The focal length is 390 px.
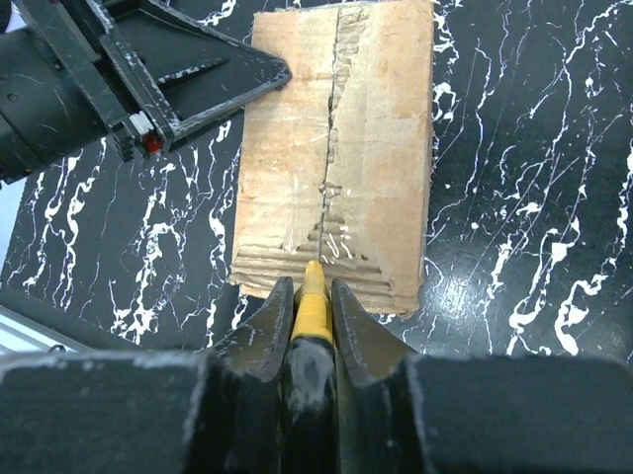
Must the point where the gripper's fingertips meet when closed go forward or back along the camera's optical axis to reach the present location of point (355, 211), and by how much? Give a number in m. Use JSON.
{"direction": "forward", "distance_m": 0.054}

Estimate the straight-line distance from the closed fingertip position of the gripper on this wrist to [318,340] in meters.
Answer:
0.053

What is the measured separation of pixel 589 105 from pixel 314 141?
0.315 m

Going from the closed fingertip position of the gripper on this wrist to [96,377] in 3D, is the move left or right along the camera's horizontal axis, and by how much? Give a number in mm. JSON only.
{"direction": "left", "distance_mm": 17}

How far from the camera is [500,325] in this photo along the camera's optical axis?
38.0 centimetres

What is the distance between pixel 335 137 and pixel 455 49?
0.277m

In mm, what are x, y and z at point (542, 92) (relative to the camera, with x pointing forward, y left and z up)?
(380, -220, 148)

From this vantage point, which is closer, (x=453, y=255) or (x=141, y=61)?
(x=141, y=61)

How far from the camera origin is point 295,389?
3.45 inches

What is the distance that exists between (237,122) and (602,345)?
449mm

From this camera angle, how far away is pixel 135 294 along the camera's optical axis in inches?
19.48

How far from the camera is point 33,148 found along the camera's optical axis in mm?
178

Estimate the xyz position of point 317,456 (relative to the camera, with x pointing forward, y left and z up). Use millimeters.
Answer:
(81, 1, -45)

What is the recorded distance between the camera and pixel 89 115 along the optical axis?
185 mm

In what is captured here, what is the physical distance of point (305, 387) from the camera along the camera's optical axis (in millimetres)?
87

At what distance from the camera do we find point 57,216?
1.753ft

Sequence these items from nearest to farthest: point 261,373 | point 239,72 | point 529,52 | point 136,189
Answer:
point 261,373 < point 239,72 < point 529,52 < point 136,189

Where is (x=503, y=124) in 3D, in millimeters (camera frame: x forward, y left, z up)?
(388, -185, 118)

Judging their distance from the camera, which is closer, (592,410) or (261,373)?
(592,410)

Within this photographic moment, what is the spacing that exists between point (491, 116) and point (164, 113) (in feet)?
1.087

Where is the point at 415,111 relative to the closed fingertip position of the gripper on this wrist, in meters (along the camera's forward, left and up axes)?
(0.049, -0.051, 0.086)

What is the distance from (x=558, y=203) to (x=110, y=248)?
528mm

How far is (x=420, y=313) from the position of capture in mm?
401

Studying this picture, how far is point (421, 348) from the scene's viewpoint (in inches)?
15.74

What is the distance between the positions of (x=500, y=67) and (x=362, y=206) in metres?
0.295

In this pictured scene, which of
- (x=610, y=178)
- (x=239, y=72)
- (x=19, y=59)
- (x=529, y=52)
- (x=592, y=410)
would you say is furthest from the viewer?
(x=529, y=52)

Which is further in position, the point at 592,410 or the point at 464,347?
the point at 464,347
